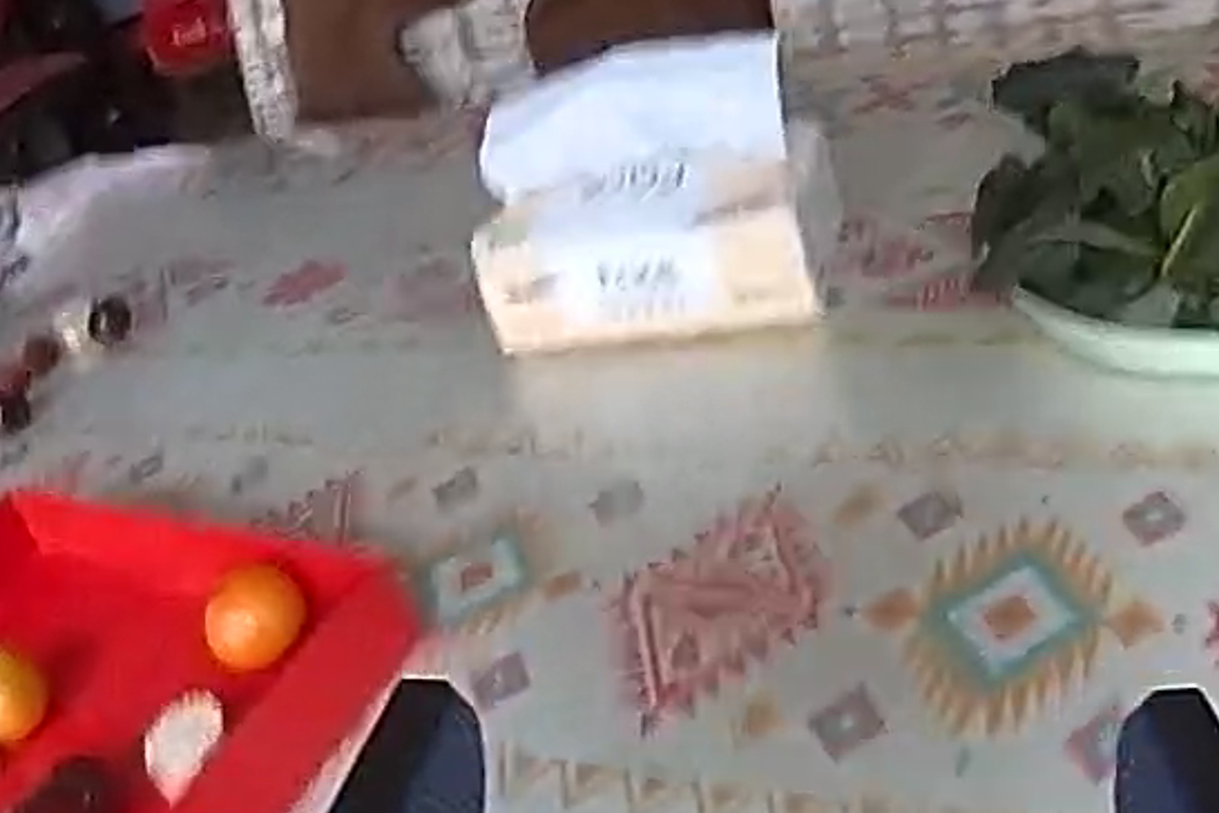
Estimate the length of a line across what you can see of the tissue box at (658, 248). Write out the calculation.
Physical size ≈ 7.1 cm
Edge pixels: (638, 168), (681, 336)
Size in pixels = sqrt((681 - 638)^2 + (336 - 168)^2) = 173 px
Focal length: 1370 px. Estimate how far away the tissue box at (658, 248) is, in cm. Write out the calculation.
Depth = focal length * physical size / size in pixels = 1370 * 7.1 / 173 = 56.2 cm
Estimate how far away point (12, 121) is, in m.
3.19
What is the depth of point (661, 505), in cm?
47.0
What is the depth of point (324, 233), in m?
0.78
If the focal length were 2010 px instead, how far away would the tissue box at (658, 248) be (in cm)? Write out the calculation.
Depth = focal length * physical size / size in pixels = 2010 * 7.1 / 173 = 82.5 cm
